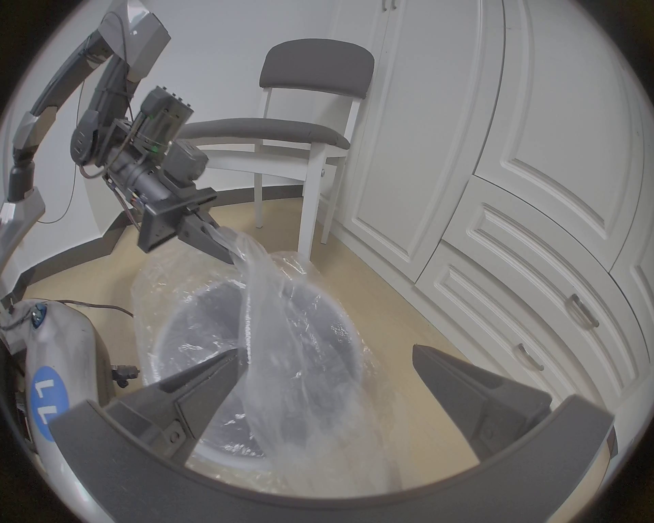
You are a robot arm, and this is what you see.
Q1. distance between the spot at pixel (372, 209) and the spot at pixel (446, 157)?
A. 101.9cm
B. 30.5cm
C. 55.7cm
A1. B

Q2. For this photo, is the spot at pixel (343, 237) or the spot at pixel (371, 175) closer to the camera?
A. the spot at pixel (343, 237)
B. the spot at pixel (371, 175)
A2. B

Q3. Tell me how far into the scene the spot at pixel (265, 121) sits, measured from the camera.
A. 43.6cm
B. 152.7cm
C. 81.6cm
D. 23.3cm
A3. D

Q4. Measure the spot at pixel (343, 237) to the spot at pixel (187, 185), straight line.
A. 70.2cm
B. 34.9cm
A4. A

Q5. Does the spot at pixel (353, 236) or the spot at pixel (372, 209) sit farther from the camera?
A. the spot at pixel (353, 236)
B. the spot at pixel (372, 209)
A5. A

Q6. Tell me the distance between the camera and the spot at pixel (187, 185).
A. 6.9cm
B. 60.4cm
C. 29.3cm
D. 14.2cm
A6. D

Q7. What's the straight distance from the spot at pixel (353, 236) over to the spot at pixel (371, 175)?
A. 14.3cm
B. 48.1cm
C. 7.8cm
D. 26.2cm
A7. D

